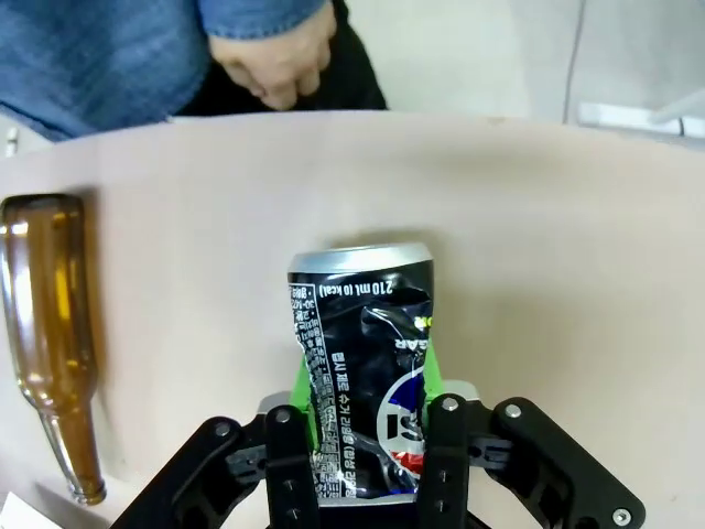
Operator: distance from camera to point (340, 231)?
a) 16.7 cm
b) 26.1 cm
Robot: a)
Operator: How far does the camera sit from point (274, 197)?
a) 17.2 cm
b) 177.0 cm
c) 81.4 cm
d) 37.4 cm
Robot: a)
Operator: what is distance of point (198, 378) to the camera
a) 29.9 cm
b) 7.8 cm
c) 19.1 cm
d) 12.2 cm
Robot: c)
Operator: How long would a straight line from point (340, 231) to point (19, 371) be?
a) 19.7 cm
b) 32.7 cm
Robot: a)
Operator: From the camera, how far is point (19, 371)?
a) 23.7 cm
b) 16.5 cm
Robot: b)
